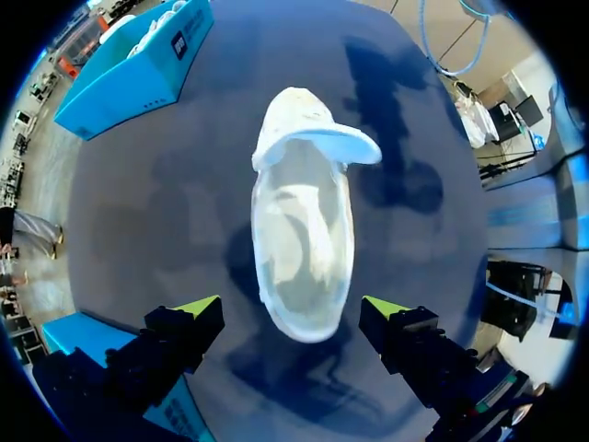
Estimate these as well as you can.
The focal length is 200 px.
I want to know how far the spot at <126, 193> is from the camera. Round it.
Somewhere near 0.23 meters.
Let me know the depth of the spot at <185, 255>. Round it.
Around 0.23 meters.
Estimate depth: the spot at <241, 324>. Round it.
0.23 meters.
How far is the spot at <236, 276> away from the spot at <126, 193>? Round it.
It comes to 0.24 meters.
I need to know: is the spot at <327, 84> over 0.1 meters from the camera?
yes
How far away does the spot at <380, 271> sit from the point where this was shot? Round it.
It's 0.25 meters away.
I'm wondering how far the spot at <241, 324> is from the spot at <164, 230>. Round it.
About 0.17 meters.
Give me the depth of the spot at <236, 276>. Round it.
That's 0.24 meters.
